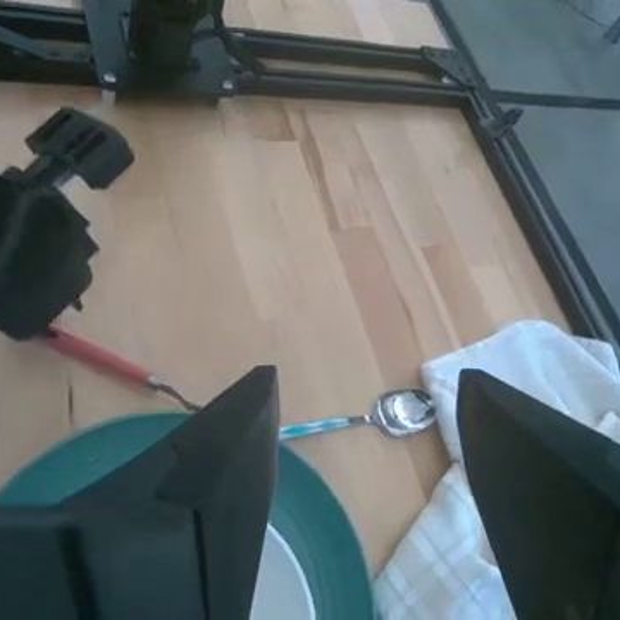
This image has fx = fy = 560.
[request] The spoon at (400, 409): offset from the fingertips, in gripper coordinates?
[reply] Right: 5.3 cm, down: 17.3 cm, forward: 29.0 cm.
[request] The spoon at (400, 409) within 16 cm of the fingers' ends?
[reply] No.
